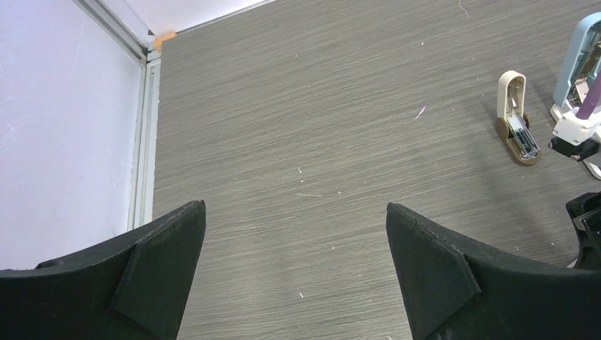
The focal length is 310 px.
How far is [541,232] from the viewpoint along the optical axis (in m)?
0.330

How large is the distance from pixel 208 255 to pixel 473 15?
52.4cm

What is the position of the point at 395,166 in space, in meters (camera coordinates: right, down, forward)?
(0.125, -0.008, 0.402)

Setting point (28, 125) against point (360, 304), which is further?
point (28, 125)

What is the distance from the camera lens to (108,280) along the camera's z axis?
7.4 cm

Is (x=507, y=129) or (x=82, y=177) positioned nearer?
(x=507, y=129)

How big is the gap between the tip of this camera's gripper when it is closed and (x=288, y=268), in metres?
0.261

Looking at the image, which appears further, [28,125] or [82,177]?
[82,177]

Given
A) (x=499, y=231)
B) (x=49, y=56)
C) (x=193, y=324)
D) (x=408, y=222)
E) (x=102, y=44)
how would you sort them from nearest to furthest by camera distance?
1. (x=408, y=222)
2. (x=499, y=231)
3. (x=193, y=324)
4. (x=49, y=56)
5. (x=102, y=44)

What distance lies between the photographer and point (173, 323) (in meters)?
0.113

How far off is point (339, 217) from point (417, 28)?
0.322 meters

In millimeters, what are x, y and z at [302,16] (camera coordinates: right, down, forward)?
(4, -281, 550)

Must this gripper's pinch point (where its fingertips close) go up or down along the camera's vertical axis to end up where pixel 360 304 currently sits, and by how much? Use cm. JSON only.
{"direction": "down", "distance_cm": 13.5}

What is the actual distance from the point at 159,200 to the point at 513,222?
0.485 m

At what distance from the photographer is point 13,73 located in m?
0.412

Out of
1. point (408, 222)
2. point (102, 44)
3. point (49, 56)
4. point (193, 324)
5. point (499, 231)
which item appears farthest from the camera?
point (102, 44)

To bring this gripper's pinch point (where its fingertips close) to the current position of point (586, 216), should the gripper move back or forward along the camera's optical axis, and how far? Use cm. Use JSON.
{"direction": "forward", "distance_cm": 7.1}

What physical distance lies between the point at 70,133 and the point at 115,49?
237 mm

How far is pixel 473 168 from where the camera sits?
37.4cm

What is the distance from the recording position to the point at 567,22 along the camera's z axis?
412 mm

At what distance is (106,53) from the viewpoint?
1.942ft

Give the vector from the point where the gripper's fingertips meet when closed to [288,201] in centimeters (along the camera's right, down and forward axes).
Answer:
(-1.3, 2.3, 27.3)

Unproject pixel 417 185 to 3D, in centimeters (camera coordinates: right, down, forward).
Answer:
(14.8, 1.7, 38.5)

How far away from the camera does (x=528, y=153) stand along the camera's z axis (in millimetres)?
352

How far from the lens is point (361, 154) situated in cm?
42.0

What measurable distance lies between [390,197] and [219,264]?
24.5cm

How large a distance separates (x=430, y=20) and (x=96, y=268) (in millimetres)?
539
